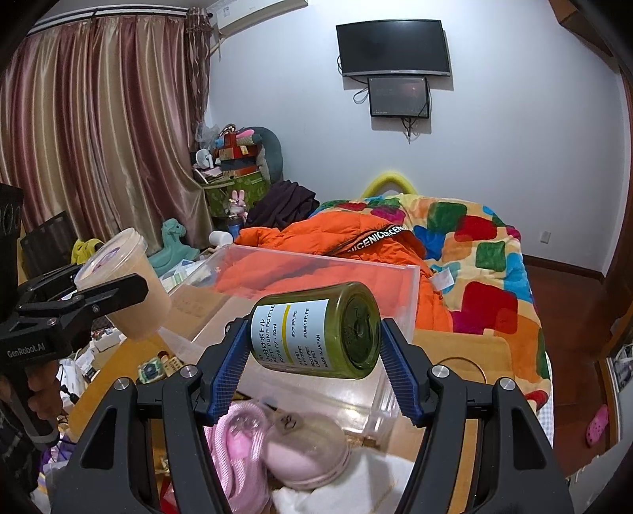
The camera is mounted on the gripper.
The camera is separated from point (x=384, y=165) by 1583mm.
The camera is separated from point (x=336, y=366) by 85mm.
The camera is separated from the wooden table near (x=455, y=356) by 223mm.
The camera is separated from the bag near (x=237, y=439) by 154mm.
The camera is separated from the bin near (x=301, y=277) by 302mm.
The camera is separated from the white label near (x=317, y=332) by 86mm.
